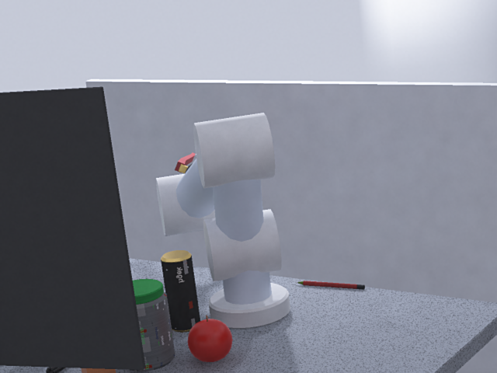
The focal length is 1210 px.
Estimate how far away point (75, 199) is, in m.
1.56
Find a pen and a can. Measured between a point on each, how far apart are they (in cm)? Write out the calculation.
Pen: at (332, 285), depth ≈ 220.1 cm
Can: at (180, 290), depth ≈ 205.6 cm
Difference across the image ≈ 26.9 cm
Depth difference = 220.1 - 205.6 = 14.5 cm
Straight-line distance = √(difference across the image² + depth difference²) = √(26.9² + 14.5²) = 30.6 cm
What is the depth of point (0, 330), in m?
1.66
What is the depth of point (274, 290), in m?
2.13
